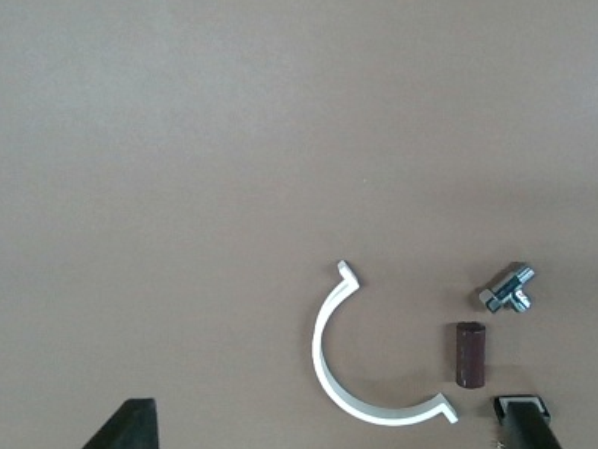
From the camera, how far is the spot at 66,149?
Roughly 596 millimetres.
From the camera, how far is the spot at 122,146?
Roughly 591 millimetres.
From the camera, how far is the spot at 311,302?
Roughly 601 millimetres.
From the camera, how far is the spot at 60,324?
Roughly 627 millimetres.
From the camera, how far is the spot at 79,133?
Roughly 593 millimetres.
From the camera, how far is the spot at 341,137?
Roughly 571 millimetres.
